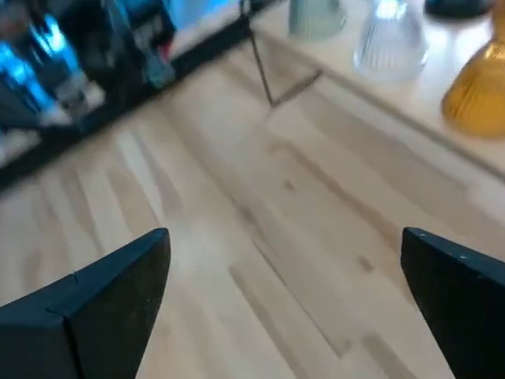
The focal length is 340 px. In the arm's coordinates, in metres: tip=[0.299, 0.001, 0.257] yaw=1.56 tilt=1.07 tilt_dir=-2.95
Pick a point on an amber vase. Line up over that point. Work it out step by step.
Amber vase: pixel (496, 100)
Going straight down, the gripper lands: below the image
Error right in the image: about 0.128 m
Error up in the image: about 0.144 m
Image right, in the arm's axes = (cos(yaw), sin(yaw)) = (cos(1.56), sin(1.56)) = (0.011, 1.000)
Image up, in the arm's axes = (-sin(yaw), cos(yaw)) = (-1.000, 0.011)
Move = error right * image right + error up * image up = 0.128 * (0.011, 1.000) + 0.144 * (-1.000, 0.011) = (-0.143, 0.130) m
Goal = tip + move = (0.299, 0.001) + (-0.143, 0.130) = (0.156, 0.131) m
Length of the move = sqrt((-0.143)^2 + 0.130^2) = 0.193 m
Lined up to begin with (within 0.02 m)? 0.193 >= 0.02, so no
